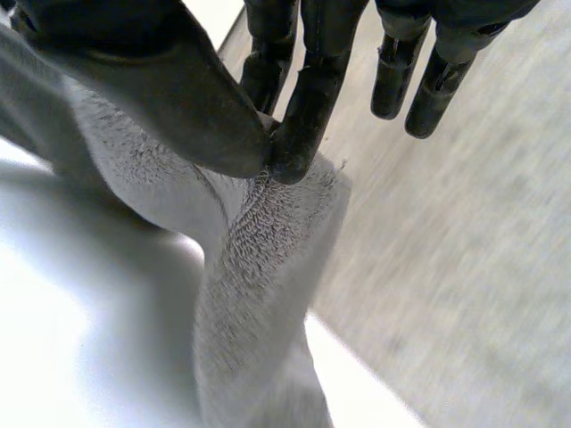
- How far is the spot at pixel [347, 390] from me, looking through this camera, in inches? Leave out the unit.
= 20.9
- Which is at less depth: the spot at pixel [477, 371] or the spot at pixel [368, 75]?
= spot at pixel [477, 371]
- how far away is the spot at pixel [452, 117] from the camera in this shot
Use inches. Leave out the unit.
= 24.0
